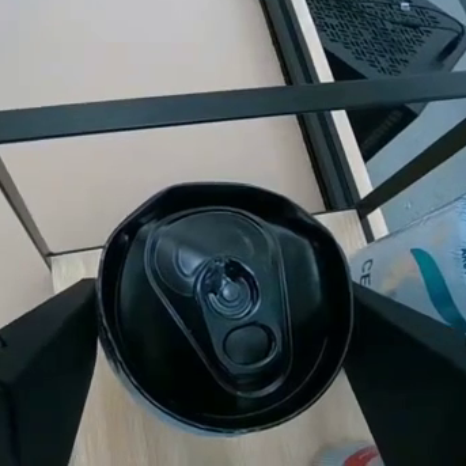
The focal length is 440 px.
Planning a pinch grasp on the can @ column 223, row 283: how wide is it in m?

0.054

